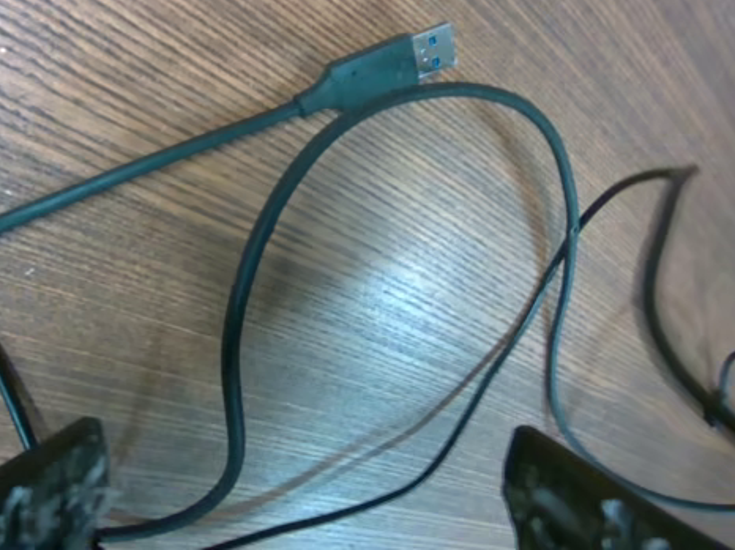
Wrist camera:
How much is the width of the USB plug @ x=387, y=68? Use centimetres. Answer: 1.3
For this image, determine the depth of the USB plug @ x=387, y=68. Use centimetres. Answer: 14.8
